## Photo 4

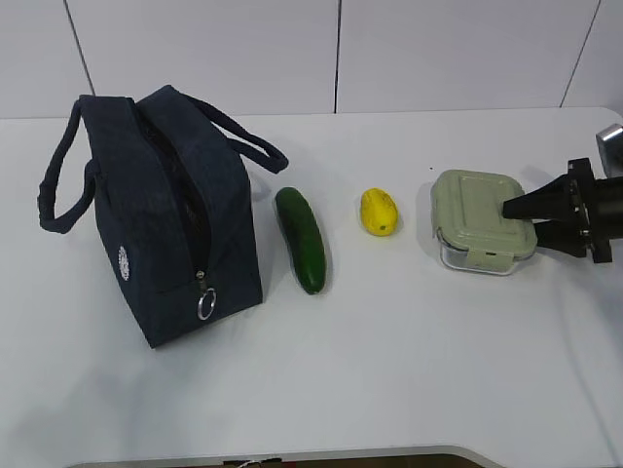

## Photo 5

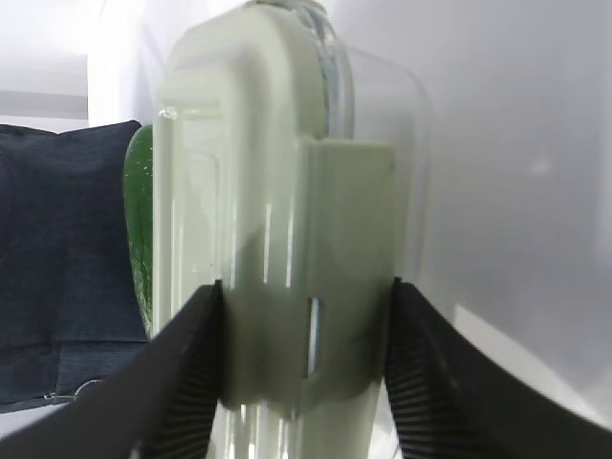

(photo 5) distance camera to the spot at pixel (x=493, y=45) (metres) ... 0.117
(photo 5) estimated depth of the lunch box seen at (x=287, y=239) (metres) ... 0.095
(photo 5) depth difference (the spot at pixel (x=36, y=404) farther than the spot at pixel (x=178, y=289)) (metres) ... 0.232
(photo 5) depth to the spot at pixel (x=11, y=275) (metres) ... 0.340
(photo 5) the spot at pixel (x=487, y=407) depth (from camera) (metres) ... 0.067
